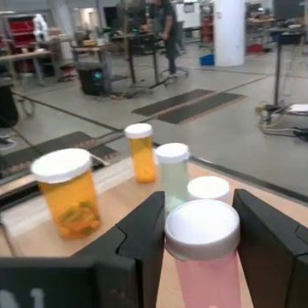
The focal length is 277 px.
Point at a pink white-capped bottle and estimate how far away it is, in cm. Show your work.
Pixel: (203, 256)
Endpoints: (171, 253), (237, 253)
Size in the image = 237 − 171 = 66 px
True size ≈ 2.2 cm
Depth = focal length × true size ÷ size in the image = 277 × 2.2 ÷ 66 = 9.2 cm
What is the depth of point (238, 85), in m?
4.550
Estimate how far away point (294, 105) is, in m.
3.060
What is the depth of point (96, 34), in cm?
472.5
